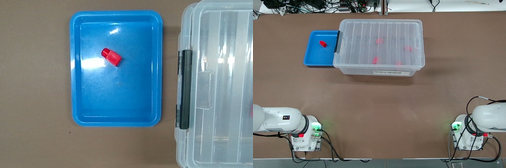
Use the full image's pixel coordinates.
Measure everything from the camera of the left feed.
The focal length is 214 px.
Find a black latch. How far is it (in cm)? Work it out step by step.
Pixel: (184, 88)
Edge pixels: (182, 129), (185, 50)
Apparent size = √((185 - 182)² + (129 - 50)²) = 79 px
Actual size ≈ 17.8 cm
Depth = focal length × actual size / apparent size = 214 × 17.8 / 79 = 48.2 cm
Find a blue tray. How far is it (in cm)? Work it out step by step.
Pixel: (112, 103)
Edge pixels: (115, 11), (115, 126)
Apparent size = 126 - 11 = 115 px
Actual size ≈ 33.1 cm
Depth = focal length × actual size / apparent size = 214 × 33.1 / 115 = 61.6 cm
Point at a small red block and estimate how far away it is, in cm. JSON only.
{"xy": [110, 56], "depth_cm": 61.1}
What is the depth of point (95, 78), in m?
0.650
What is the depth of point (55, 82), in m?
0.654
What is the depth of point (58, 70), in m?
0.649
